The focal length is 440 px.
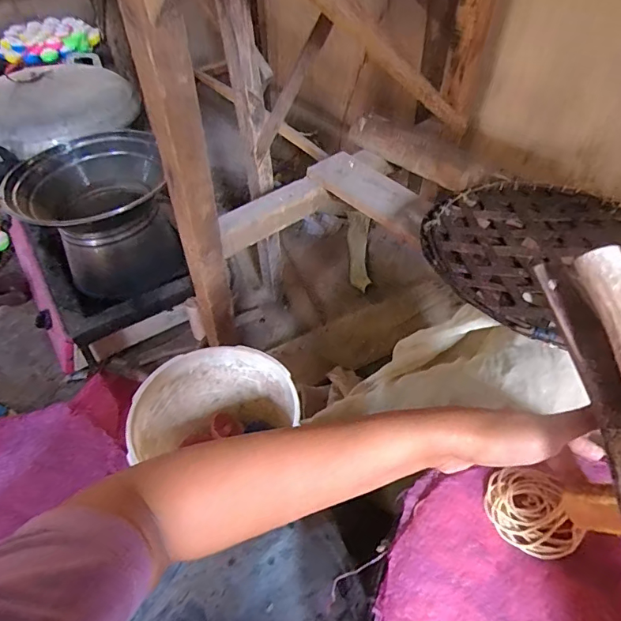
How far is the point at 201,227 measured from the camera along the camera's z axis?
25.40 inches

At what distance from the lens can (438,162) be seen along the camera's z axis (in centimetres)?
79.4

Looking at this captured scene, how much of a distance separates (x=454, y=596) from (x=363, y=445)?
0.133 m

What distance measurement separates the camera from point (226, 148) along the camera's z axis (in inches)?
67.63

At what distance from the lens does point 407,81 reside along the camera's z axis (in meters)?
0.763

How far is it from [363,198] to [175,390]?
17.06 inches

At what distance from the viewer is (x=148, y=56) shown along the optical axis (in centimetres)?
48.0

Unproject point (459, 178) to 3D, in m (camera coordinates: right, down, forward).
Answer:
(0.248, -0.221, 0.769)

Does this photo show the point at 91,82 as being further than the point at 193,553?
Yes

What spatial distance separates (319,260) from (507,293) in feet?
2.386

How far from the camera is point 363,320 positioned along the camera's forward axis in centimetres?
102.7

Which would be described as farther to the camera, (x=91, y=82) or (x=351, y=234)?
(x=351, y=234)

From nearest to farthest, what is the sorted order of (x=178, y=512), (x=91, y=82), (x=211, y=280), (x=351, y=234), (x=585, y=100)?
(x=178, y=512), (x=211, y=280), (x=585, y=100), (x=91, y=82), (x=351, y=234)

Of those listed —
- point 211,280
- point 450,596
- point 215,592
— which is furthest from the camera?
point 211,280

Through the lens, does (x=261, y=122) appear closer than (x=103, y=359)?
Yes

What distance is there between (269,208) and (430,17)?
0.548m

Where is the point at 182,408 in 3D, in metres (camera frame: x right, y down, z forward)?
(-0.205, 0.158, 0.697)

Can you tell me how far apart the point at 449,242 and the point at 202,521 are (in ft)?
1.415

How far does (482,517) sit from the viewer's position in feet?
1.188

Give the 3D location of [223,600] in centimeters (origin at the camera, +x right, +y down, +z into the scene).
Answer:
(-7.5, 25.2, 37.1)

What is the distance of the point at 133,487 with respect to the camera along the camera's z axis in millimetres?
284

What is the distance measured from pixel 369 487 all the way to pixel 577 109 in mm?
916

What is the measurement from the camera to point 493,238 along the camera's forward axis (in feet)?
1.932
